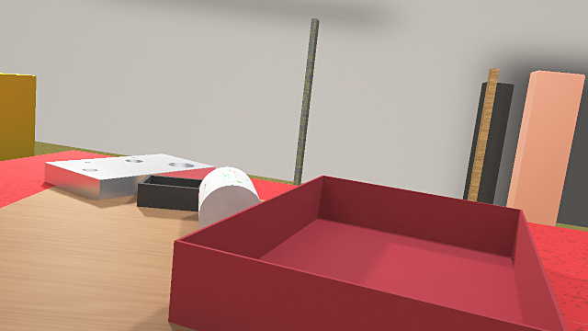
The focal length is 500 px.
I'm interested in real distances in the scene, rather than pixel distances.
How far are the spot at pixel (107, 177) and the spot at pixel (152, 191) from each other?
2.6 inches
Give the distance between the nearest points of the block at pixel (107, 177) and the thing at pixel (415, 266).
8.2 inches
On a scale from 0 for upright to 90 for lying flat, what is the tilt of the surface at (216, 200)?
0°
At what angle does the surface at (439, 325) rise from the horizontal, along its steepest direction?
90°
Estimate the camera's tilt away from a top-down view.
81°
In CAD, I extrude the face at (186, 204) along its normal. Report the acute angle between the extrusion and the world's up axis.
90°
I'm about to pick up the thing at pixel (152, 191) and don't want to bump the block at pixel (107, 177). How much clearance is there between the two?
0.4 inches
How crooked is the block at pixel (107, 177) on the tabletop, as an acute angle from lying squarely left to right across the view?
56°
